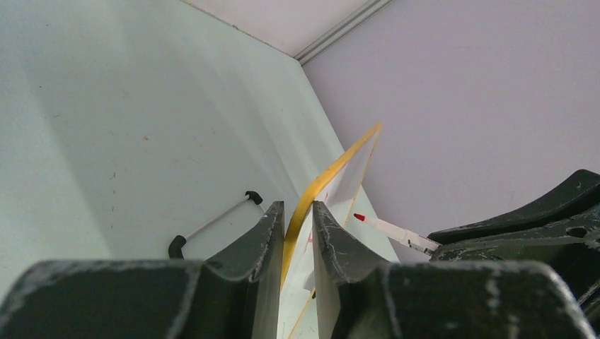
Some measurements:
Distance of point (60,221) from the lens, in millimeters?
about 213mm
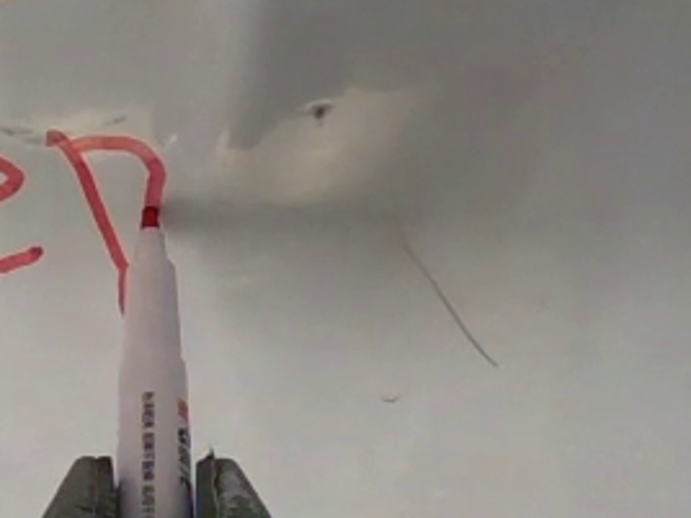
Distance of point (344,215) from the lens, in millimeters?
about 184mm
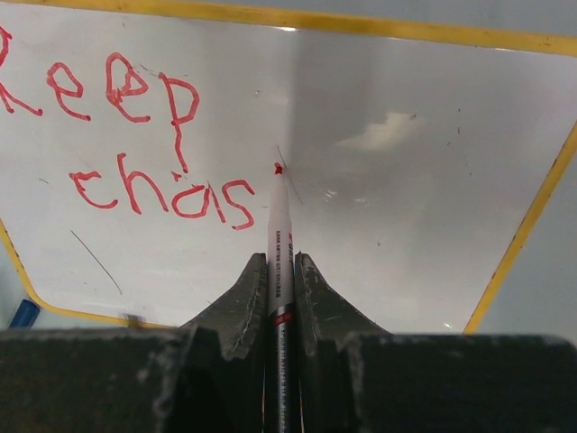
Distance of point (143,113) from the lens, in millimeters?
about 178mm
